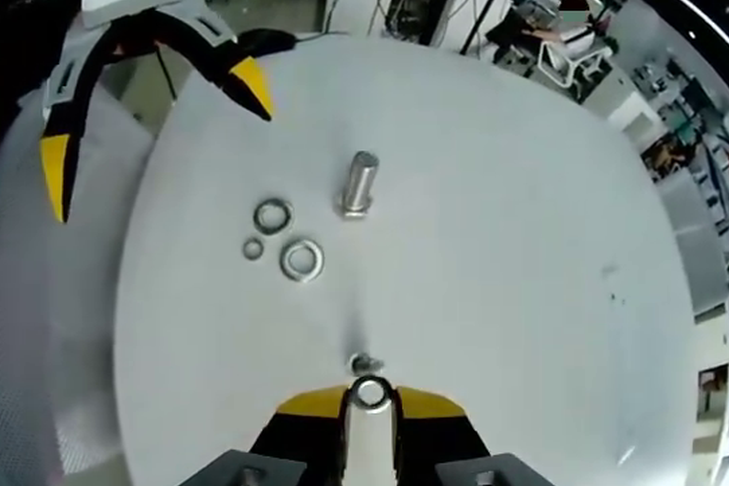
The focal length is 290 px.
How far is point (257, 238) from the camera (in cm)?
22.9
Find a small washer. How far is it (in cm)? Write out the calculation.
Pixel: (301, 245)
Edge pixels: (280, 260), (323, 260)
Size in the image = 323 - 280 = 43 px
Physical size ≈ 3.5 cm
Distance = focal length · physical size / size in the image = 290 · 3.5 / 43 = 23.6 cm
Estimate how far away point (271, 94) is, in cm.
29.3
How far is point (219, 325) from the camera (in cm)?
20.0
